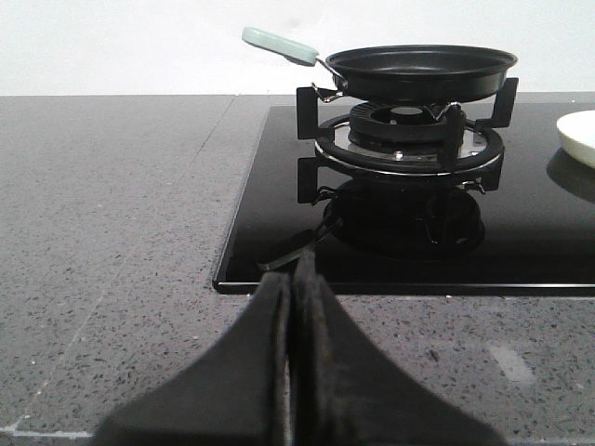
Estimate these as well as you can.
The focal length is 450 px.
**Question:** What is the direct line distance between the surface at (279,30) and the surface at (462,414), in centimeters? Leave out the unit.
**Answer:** 67.2

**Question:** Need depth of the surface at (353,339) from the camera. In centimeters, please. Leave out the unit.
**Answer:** 8.5

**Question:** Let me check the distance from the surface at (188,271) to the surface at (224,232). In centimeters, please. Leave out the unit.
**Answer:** 5.0

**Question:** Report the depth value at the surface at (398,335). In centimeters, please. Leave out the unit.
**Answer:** 21.8

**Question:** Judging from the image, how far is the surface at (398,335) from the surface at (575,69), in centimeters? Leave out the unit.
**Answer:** 65.1

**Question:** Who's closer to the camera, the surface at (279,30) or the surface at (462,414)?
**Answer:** surface at (462,414)

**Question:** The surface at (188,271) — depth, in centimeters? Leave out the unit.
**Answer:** 27.0

